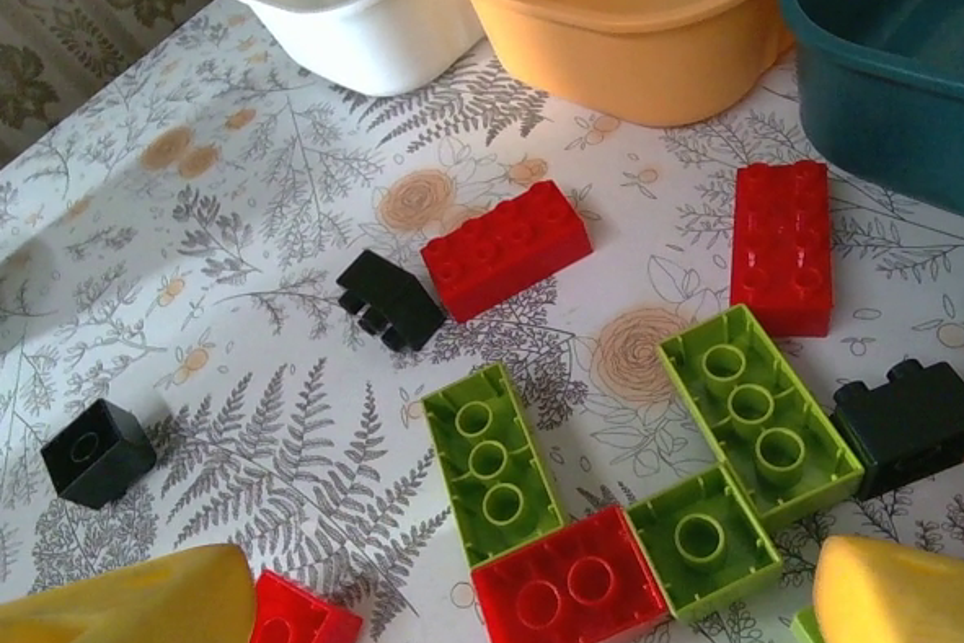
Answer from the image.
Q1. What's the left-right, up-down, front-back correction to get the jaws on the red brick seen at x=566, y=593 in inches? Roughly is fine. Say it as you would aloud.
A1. Zero inches right, three inches down, two inches forward.

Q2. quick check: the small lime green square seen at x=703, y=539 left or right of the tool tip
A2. Right.

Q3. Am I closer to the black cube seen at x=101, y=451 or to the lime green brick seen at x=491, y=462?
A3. The lime green brick.

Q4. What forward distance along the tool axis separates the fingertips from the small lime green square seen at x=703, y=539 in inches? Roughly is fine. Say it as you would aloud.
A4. Three inches.

